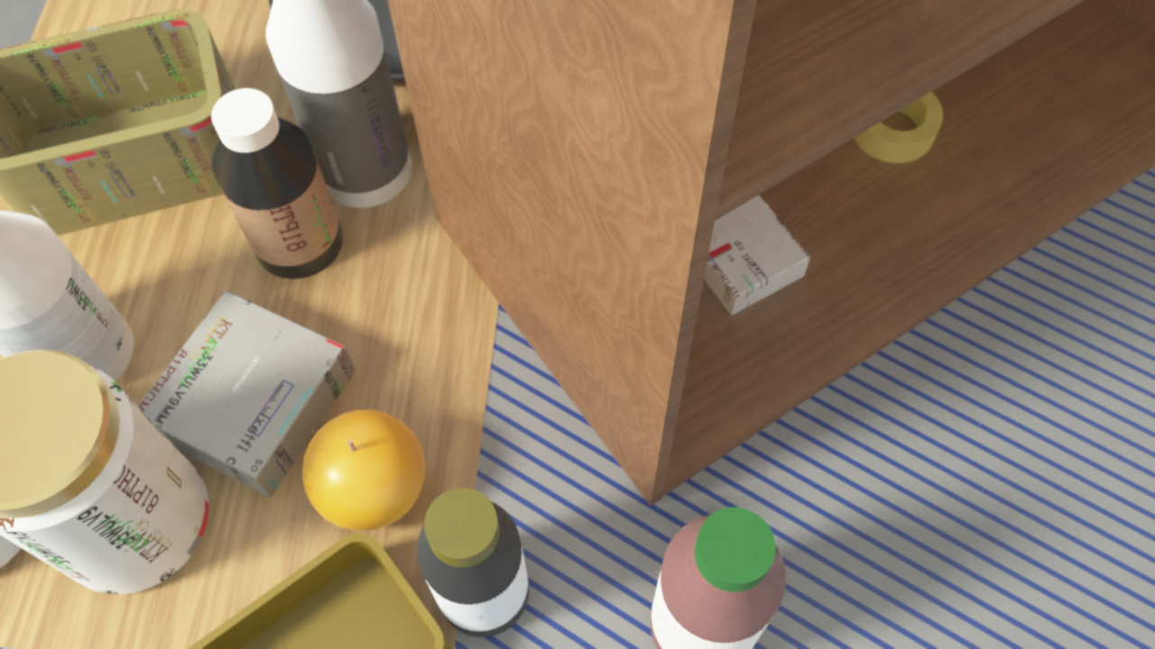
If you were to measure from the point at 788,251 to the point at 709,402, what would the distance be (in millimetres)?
97

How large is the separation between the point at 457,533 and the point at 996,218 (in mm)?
386

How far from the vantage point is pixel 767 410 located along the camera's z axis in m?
0.57

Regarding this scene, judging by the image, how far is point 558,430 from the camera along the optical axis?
1.897 feet

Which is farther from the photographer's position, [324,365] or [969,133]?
[969,133]

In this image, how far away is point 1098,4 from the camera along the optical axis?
71.1 centimetres

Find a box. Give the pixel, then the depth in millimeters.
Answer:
(752, 256), 594 millimeters

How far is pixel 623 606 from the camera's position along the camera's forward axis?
1.749 feet

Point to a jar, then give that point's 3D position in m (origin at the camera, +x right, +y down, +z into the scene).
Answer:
(92, 477), at (-0.200, 0.063, 0.440)

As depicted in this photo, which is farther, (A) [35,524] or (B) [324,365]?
(B) [324,365]

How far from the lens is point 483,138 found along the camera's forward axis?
0.47 m

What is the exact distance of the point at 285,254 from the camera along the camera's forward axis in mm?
600

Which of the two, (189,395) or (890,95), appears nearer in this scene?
(890,95)

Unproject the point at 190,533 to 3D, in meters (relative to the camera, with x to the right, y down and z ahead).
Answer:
(-0.193, 0.104, 0.531)

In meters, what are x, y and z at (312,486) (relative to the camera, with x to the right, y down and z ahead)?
(-0.128, 0.079, 0.517)

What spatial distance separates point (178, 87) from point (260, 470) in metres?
0.28

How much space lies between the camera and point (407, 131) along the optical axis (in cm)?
67.5

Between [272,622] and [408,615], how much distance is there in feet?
0.22

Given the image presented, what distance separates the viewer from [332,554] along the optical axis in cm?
51.1
